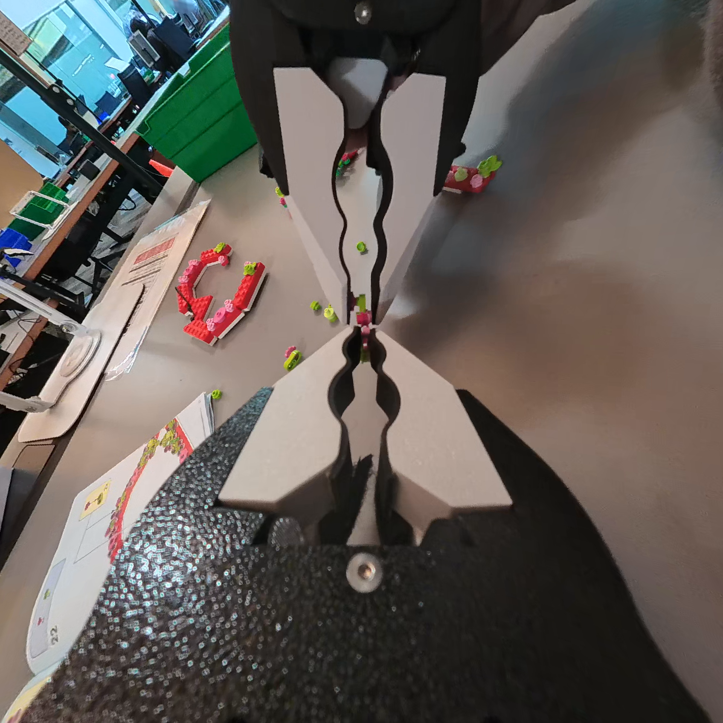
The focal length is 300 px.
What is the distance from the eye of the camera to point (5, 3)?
4.001m

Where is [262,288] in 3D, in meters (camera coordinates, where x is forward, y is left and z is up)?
(0.282, 0.092, 0.068)

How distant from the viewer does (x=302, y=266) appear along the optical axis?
10.48 inches

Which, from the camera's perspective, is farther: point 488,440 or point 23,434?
point 23,434

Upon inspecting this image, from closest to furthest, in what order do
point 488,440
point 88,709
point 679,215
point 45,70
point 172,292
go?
point 88,709 < point 488,440 < point 679,215 < point 172,292 < point 45,70

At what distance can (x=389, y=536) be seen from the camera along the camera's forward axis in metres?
0.136

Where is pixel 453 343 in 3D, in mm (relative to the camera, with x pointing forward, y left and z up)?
(163, -50, 10)

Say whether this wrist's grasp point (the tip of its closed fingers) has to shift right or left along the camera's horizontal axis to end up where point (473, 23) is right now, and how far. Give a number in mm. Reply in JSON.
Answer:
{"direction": "right", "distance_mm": 41}

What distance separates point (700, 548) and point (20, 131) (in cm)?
808.1

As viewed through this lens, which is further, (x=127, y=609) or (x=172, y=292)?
(x=172, y=292)

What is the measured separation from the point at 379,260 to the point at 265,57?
83 millimetres

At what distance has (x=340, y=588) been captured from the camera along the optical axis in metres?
0.048

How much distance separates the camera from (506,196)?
7.48 inches

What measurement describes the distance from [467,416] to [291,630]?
0.063 m

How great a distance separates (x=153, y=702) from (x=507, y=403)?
137 mm

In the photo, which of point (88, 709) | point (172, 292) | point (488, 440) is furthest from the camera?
point (172, 292)

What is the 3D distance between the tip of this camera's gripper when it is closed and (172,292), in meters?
0.339

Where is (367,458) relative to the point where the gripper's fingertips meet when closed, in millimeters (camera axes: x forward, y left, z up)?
(6, -3, -66)

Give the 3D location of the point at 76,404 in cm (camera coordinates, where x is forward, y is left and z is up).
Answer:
(36.0, 33.8, -5.1)

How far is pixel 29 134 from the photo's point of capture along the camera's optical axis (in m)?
4.847

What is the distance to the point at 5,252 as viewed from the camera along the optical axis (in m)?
1.315

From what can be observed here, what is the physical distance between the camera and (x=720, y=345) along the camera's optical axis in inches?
4.37

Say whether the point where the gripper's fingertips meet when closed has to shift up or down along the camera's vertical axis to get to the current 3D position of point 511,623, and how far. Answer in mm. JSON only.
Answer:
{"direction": "down", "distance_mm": 53}

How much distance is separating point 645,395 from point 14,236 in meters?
2.363

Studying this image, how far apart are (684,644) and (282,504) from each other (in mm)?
121

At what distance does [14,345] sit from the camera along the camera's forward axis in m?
1.240

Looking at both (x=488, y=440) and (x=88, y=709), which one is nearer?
(x=88, y=709)
